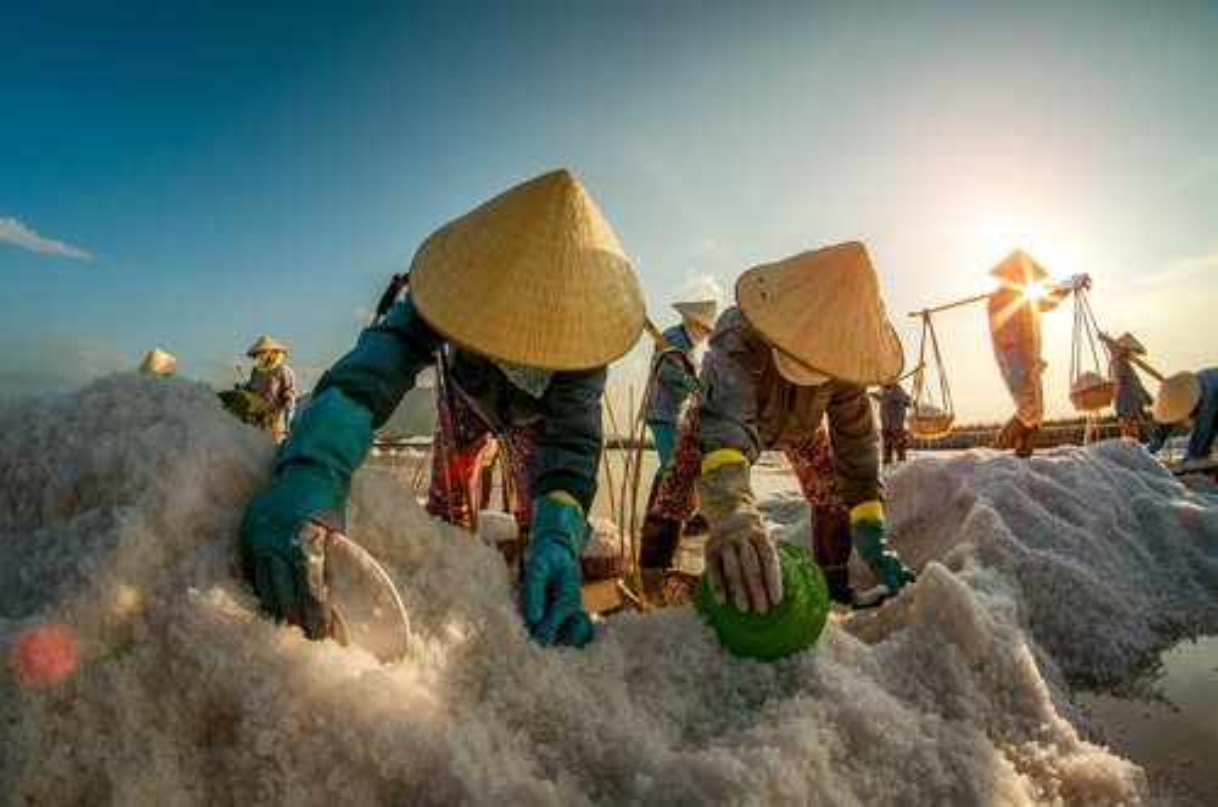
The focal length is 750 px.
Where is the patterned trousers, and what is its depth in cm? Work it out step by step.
Pixel: (476, 464)
Opposite edges: (439, 396), (522, 530)
Size in the image = √((522 − 439)² + (530 − 396)²) = 158 px
Physical size ≈ 42.1 cm
Distance from the camera = focal length × physical size / size in the image = 750 × 42.1 / 158 = 199.8 cm
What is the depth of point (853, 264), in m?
1.730
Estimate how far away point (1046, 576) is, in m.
2.002
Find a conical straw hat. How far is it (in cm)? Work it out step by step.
Pixel: (532, 279)
Opposite edges: (415, 257), (641, 301)
Size in the image = √((641 − 415)² + (301 − 257)²) = 230 px
Physical size ≈ 41.2 cm
Distance from the camera = focal length × physical size / size in the image = 750 × 41.2 / 230 = 134.3 cm
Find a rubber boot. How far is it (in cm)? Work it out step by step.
Pixel: (834, 552)
Opposite edges: (827, 510), (841, 603)
Size in the image = √((841 − 827)² + (603 − 510)²) = 94 px
Physical size ≈ 30.0 cm
Distance from the camera = focal length × physical size / size in the image = 750 × 30.0 / 94 = 239.4 cm
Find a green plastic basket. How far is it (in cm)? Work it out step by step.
Pixel: (780, 618)
Opposite edges: (719, 635), (827, 586)
Size in the image = √((827 − 719)² + (635 − 586)²) = 119 px
Physical size ≈ 18.3 cm
Distance from the camera = focal length × physical size / size in the image = 750 × 18.3 / 119 = 115.3 cm
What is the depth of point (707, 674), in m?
1.156
